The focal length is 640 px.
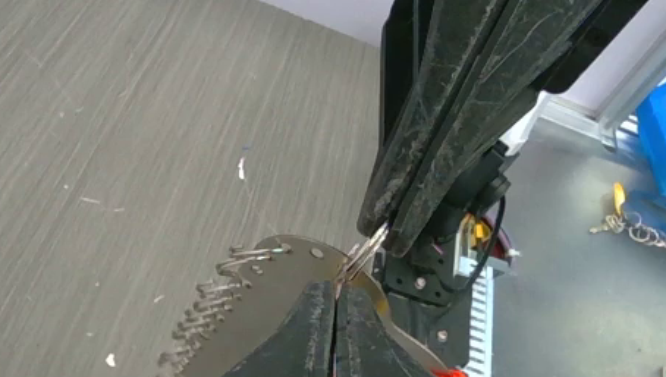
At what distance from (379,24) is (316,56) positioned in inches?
4.32

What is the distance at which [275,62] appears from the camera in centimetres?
76.5

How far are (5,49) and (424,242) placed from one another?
0.467 meters

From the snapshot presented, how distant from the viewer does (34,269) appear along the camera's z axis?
51.1 cm

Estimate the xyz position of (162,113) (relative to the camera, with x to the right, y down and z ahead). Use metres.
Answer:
(-0.176, -0.077, 0.659)

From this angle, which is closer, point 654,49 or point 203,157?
point 203,157

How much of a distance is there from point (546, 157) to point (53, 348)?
609 millimetres

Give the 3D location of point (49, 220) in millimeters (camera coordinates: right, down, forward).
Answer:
(-242, 28, 543)

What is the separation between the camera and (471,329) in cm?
60.4

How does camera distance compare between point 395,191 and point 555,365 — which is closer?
point 395,191

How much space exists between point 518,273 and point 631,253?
175 millimetres

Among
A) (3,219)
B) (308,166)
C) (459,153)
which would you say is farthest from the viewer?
(308,166)

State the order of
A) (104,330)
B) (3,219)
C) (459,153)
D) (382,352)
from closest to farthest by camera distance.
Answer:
(382,352)
(459,153)
(104,330)
(3,219)

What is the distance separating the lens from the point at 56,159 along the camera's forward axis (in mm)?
584

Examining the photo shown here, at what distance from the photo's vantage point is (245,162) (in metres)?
0.651

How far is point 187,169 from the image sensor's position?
24.52 inches

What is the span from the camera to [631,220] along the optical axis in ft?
2.545

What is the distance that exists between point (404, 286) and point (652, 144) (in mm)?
467

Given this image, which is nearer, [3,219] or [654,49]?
[3,219]

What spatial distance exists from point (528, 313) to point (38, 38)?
0.582 meters

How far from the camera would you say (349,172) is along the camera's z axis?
2.259ft

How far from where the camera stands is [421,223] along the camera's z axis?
0.152 meters

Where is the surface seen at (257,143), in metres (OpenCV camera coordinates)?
(-0.079, -0.047, 0.674)
